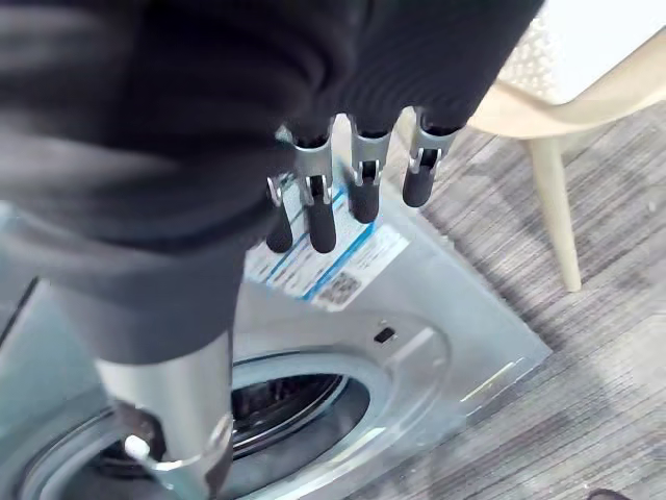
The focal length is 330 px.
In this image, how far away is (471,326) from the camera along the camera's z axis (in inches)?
12.26

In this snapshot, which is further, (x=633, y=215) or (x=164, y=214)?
(x=633, y=215)

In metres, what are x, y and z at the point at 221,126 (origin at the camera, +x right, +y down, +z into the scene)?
(-0.015, -0.021, 0.051)

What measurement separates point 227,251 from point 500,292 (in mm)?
630

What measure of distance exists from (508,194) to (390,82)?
0.655 m

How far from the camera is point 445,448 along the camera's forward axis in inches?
22.35

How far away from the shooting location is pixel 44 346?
171 millimetres

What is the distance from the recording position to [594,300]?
1.634 feet

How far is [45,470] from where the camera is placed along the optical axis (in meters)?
0.234

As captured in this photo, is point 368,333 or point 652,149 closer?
point 368,333

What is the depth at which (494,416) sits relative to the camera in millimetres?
536

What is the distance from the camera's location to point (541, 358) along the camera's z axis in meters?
0.482

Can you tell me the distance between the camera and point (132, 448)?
0.077 m

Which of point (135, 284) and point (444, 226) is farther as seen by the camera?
point (444, 226)

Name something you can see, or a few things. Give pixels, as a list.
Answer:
- chair leg (551,198)

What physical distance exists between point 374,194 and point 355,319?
0.367ft

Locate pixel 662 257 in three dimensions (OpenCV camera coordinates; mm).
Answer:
(493, -11, 463)

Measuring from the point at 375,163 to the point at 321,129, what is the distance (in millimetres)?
35
